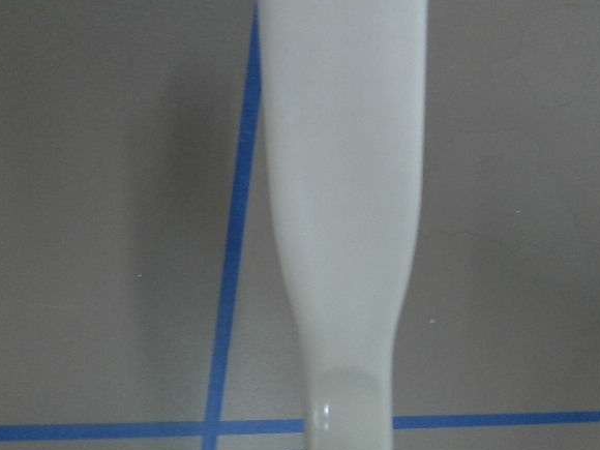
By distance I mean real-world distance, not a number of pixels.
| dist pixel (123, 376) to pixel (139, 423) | 3.5 centimetres. |
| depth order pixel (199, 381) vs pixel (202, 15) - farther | Pixel (199, 381). |
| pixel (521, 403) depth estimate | 38.2 centimetres. |
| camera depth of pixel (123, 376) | 29.9 centimetres. |
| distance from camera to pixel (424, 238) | 33.1 centimetres. |
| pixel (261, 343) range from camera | 31.6 centimetres. |
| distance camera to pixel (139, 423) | 30.7 centimetres. |
